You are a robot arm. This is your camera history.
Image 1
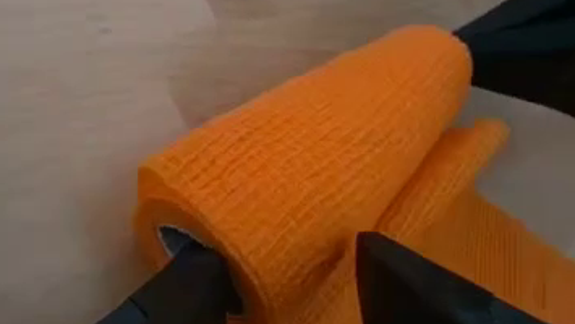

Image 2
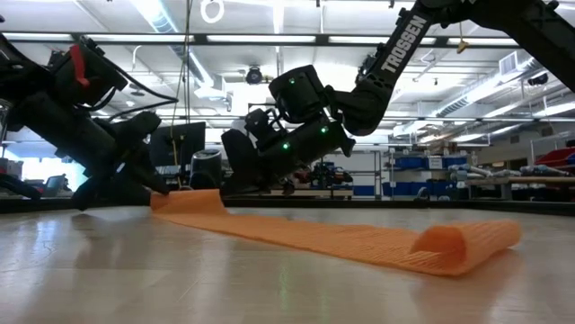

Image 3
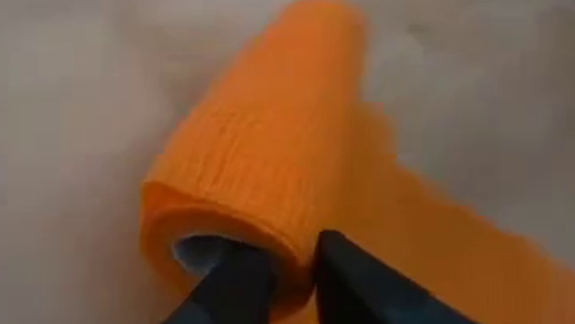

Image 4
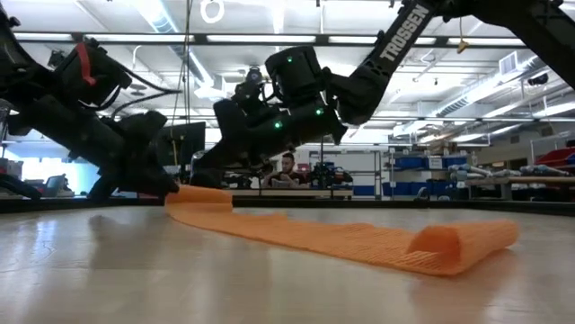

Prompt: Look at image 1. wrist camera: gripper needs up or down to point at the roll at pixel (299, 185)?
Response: Up.

